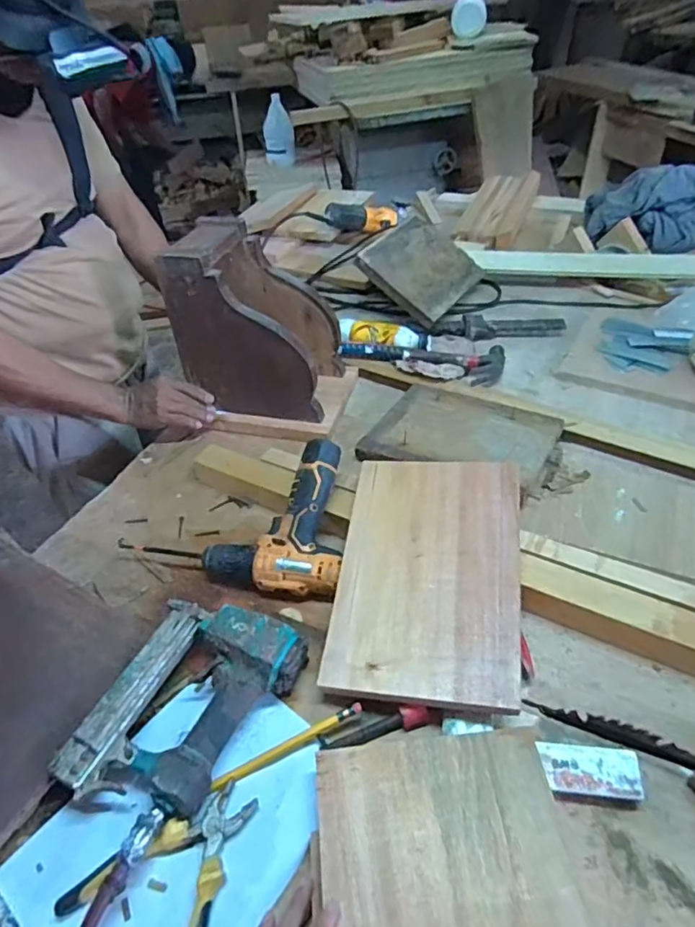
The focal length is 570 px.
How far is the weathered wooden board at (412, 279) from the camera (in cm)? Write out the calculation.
Endpoints: (384, 233), (455, 304)
Actual span ≈ 21.3 cm
Apparent span = √((455 - 384)² + (304 - 233)²) = 100 px
Distance = focal length · actual span / apparent span = 570 · 21.3 / 100 = 121.4 cm
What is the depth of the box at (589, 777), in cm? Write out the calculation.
Endpoints: (542, 769), (641, 779)
Actual span ≈ 9.3 cm
Apparent span = √((641 - 542)² + (779 - 769)²) = 100 px
Distance = focal length · actual span / apparent span = 570 · 9.3 / 100 = 53.0 cm
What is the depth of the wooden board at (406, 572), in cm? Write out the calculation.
Endpoints: (423, 462), (423, 705)
Actual span ≈ 28.1 cm
Apparent span = 705 - 462 = 243 px
Distance = focal length · actual span / apparent span = 570 · 28.1 / 243 = 65.9 cm
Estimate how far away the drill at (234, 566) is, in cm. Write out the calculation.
Endpoints: (120, 548), (329, 548)
Actual span ≈ 27.2 cm
Apparent span = 329 - 120 = 209 px
Distance = focal length · actual span / apparent span = 570 · 27.2 / 209 = 74.2 cm
